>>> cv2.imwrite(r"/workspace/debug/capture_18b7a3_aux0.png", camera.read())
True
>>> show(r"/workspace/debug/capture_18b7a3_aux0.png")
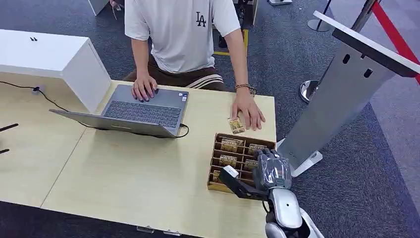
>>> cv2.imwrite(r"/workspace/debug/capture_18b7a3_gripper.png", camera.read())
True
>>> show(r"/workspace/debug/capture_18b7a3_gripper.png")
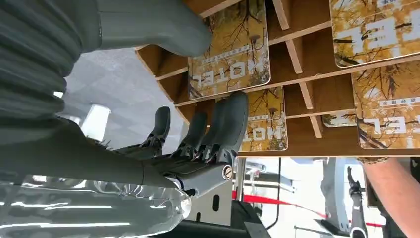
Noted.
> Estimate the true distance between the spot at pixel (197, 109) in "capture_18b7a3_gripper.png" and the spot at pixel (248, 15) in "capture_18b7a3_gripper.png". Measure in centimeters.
8.8 centimeters or so.
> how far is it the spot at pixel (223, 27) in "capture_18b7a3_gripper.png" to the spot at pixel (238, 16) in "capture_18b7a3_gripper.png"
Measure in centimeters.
Estimated: 1.0 centimeters.
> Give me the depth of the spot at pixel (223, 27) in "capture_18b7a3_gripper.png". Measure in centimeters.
Roughly 11.9 centimeters.
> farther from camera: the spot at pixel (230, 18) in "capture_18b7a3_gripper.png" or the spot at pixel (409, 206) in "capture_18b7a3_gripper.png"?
The spot at pixel (409, 206) in "capture_18b7a3_gripper.png" lies farther out.
